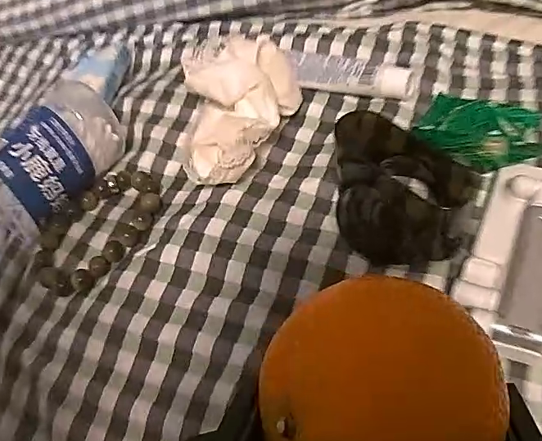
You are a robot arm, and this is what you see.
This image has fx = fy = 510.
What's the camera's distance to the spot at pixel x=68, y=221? 0.293 metres
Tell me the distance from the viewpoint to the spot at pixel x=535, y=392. 0.182 metres
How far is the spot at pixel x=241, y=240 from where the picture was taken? 0.258 metres
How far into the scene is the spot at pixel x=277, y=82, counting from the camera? 0.294 metres
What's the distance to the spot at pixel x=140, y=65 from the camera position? 0.383 metres
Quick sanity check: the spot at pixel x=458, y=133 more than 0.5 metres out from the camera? no
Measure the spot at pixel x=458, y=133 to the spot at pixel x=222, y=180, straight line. 0.126 metres
